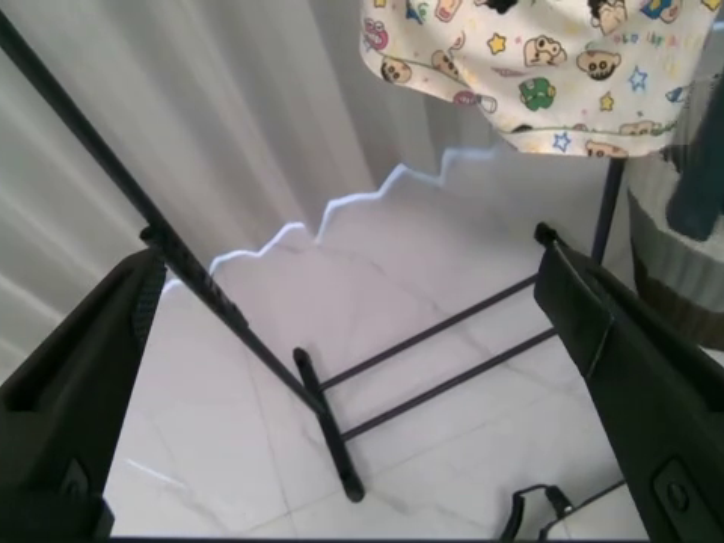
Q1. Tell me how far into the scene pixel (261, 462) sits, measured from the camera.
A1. 114.8 cm

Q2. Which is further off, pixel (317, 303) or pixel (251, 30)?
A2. Pixel (317, 303)

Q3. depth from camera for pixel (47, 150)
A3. 106.5 cm

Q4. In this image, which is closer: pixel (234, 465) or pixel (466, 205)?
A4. Pixel (234, 465)

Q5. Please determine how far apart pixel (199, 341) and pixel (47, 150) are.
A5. 64.0 cm

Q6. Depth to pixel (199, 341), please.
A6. 138.8 cm

